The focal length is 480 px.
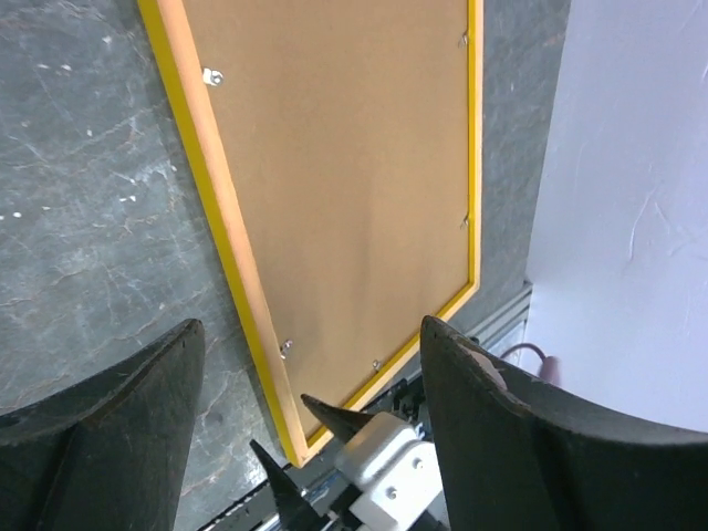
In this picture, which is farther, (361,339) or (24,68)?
(361,339)

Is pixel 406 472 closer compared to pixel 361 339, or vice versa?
pixel 406 472

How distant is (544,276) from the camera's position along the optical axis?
2.742 feet

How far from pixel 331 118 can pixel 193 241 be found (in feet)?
0.49

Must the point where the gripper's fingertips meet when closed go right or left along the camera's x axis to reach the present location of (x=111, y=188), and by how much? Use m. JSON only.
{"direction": "left", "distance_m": 0.123}

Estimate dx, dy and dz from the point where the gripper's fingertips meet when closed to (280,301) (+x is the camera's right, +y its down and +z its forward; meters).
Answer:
(-0.047, 0.010, 0.238)

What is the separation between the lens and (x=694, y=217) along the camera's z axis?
2.240ft

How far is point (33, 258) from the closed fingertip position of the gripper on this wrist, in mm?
179

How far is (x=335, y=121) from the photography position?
378 millimetres

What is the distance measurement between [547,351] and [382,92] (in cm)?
64.6

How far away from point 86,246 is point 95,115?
0.07m

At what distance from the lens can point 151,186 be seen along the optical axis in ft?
0.91

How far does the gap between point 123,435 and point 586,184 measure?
787mm

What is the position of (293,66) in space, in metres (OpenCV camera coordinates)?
(-0.043, -0.140, 0.333)

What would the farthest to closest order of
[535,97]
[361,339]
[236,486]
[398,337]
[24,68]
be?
[535,97] → [398,337] → [361,339] → [236,486] → [24,68]

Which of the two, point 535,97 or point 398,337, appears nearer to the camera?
point 398,337

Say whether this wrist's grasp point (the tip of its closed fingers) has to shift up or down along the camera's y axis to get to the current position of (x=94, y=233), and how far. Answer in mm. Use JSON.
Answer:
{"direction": "up", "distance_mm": 37}

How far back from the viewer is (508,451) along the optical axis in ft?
0.27

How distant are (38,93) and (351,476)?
240mm

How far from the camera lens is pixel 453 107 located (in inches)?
19.95

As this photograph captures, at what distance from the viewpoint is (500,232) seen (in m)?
0.70

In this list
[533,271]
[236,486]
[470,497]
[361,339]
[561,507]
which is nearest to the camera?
[561,507]

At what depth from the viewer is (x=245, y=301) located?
34.5cm

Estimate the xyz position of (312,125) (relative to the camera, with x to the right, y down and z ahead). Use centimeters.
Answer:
(-3.2, -10.6, 36.2)

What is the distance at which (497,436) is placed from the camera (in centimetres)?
8.6

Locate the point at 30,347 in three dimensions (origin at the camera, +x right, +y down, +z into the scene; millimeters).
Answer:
(-177, 45, 247)

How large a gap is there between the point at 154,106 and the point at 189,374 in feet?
0.65
